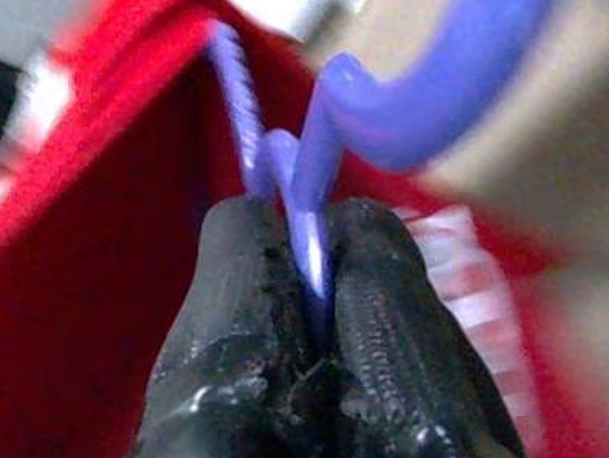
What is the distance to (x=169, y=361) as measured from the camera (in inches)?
2.49

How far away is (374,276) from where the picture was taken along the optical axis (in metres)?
0.07

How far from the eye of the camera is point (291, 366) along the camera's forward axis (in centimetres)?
6.4

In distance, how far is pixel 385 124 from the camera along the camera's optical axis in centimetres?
5.8

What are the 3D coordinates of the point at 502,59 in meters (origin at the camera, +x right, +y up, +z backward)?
(0.015, 0.013, -0.051)

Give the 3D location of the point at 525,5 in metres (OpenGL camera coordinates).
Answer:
(0.016, 0.017, -0.048)

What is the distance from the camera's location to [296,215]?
0.260ft

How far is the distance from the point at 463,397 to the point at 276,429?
1.7cm

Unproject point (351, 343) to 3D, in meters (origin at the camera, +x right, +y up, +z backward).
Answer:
(0.004, -0.011, -0.067)

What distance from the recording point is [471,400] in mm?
63

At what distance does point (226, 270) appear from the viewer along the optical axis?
0.234 feet

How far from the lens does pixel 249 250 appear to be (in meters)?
0.07

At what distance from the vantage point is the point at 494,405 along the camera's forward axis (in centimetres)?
6.5
